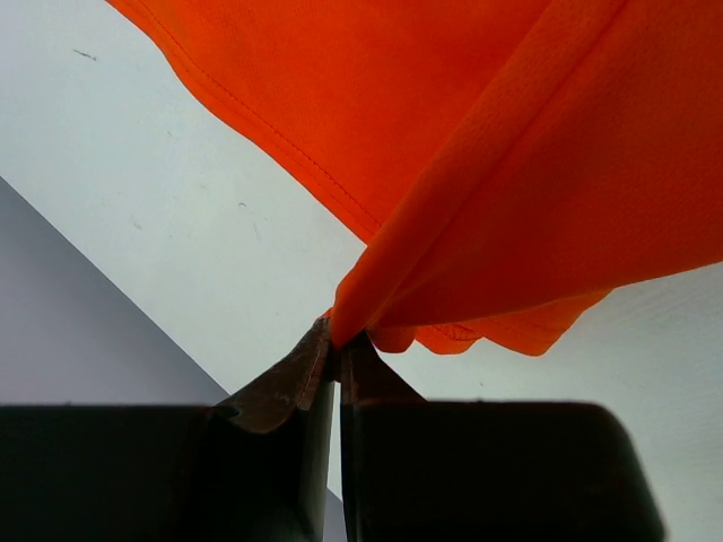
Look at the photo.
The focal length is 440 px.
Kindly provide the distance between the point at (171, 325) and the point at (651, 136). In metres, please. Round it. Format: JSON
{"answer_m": 0.35}
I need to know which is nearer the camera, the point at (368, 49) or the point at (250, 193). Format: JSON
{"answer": "point at (368, 49)"}
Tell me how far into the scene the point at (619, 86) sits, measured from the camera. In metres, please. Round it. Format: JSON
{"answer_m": 0.10}
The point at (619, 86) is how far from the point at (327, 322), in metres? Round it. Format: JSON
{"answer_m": 0.10}
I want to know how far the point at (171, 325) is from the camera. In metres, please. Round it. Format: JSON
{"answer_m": 0.36}
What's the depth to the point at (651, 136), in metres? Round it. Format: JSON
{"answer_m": 0.11}
